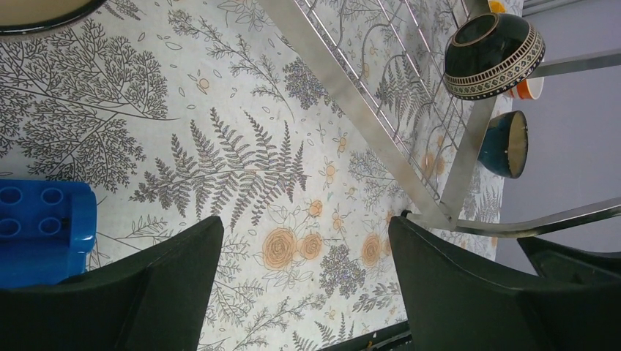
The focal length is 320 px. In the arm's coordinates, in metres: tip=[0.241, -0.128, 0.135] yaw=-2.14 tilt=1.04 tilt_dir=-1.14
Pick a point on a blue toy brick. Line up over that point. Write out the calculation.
Blue toy brick: at (48, 208)
Where the gripper would land: (196, 195)
Offset right in the image ~ -0.090 m
Offset up in the image ~ 0.002 m
Image right, in the arm's axes = (cos(yaw), sin(yaw)) = (cos(-2.14), sin(-2.14)) = (-0.539, -0.842)
Image up, in the arm's axes = (-sin(yaw), cos(yaw)) = (0.842, -0.539)
Move = offset right * image right + offset up * image up = -0.090 * (-0.539, -0.842) + 0.002 * (0.842, -0.539) = (0.050, 0.075) m
New position = tip + move = (0.241, -0.128) + (0.050, 0.075) = (0.291, -0.053) m
Distance to move = sqrt(0.050**2 + 0.075**2) = 0.090 m
Lined up before the move (within 0.02 m)? 0.090 >= 0.02, so no
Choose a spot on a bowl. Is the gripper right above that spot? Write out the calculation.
Bowl: at (496, 45)
Where the gripper would land: (196, 195)
Offset right in the image ~ 0.285 m
Offset up in the image ~ 0.155 m
Image right, in the arm's axes = (cos(yaw), sin(yaw)) = (cos(-2.14), sin(-2.14)) = (-0.539, -0.842)
Image up, in the arm's axes = (-sin(yaw), cos(yaw)) = (0.842, -0.539)
Move = offset right * image right + offset up * image up = 0.285 * (-0.539, -0.842) + 0.155 * (0.842, -0.539) = (-0.023, -0.324) m
New position = tip + move = (0.241, -0.128) + (-0.023, -0.324) = (0.218, -0.452) m
Distance to move = sqrt((-0.023)**2 + (-0.324)**2) = 0.325 m
Lined up (within 0.02 m)? 0.325 >= 0.02, so no
